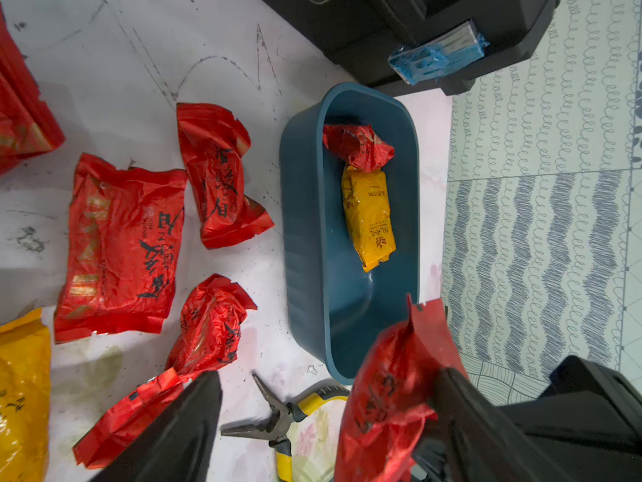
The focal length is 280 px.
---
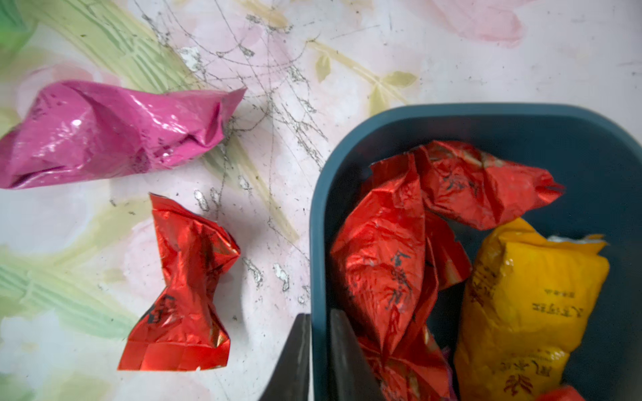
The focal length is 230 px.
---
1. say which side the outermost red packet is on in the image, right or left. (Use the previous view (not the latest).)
left
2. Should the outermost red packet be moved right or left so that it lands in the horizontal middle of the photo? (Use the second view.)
right
